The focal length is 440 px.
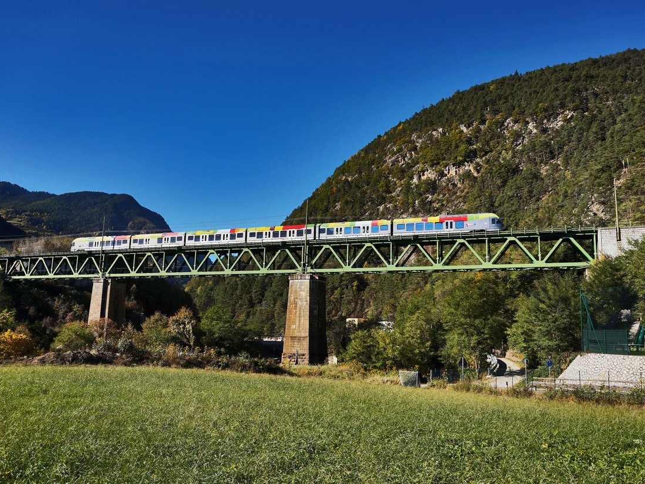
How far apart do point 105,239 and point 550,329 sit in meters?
56.8

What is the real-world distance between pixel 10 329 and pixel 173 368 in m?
25.5

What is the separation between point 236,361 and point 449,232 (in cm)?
2481

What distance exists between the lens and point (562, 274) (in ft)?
163

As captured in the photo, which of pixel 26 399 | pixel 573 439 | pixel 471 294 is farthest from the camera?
pixel 471 294

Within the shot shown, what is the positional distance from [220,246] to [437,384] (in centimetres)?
3652

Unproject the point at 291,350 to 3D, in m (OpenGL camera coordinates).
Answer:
(-3.34, -11.75, -47.83)

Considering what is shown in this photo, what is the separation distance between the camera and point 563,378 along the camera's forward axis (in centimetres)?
2270

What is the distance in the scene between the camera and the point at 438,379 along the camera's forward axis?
94.6 ft

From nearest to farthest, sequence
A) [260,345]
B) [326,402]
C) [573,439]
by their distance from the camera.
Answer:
1. [573,439]
2. [326,402]
3. [260,345]

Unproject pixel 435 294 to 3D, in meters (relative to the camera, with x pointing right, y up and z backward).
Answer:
(17.95, -8.33, -69.88)

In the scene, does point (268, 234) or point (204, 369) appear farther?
point (268, 234)

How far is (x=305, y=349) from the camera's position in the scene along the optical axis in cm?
4731

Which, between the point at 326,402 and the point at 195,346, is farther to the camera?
the point at 195,346

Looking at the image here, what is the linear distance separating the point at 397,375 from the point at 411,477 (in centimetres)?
2621

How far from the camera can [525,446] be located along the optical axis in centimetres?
992

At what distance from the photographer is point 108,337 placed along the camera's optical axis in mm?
49591

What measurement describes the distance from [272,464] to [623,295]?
79.8 ft

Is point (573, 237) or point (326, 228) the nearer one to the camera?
point (573, 237)

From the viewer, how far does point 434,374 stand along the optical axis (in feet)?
111

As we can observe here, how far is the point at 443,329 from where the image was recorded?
50.6 metres

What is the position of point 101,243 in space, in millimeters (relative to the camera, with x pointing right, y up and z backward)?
(-31241, -222, -63044)

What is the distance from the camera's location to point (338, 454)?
9.00 meters
